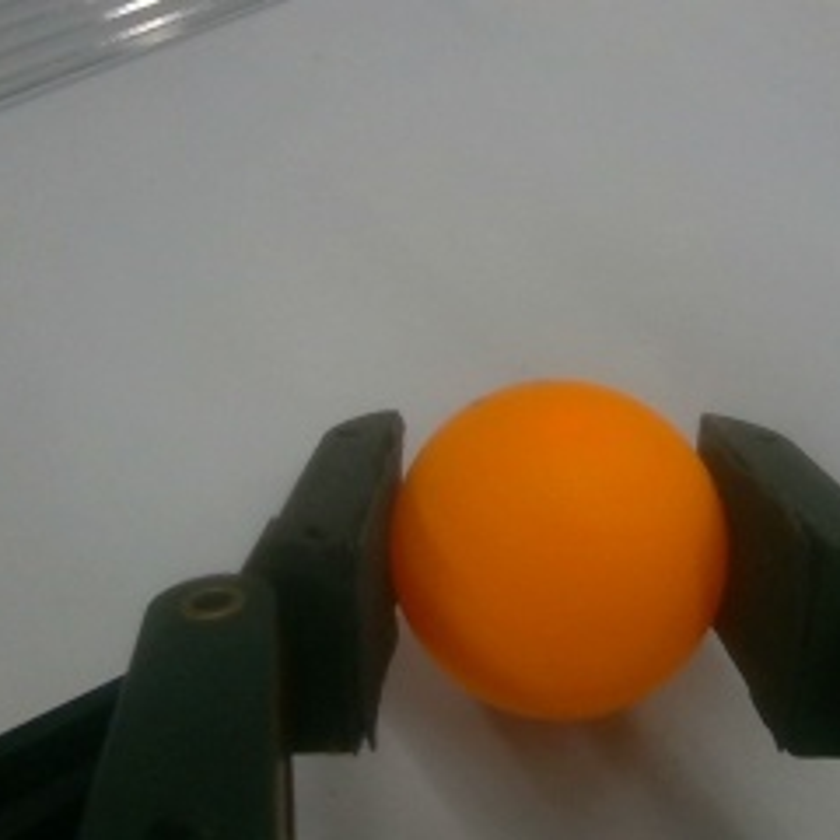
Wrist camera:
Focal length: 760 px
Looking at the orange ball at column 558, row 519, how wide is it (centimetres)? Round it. 3
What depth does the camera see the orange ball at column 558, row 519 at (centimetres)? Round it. 7
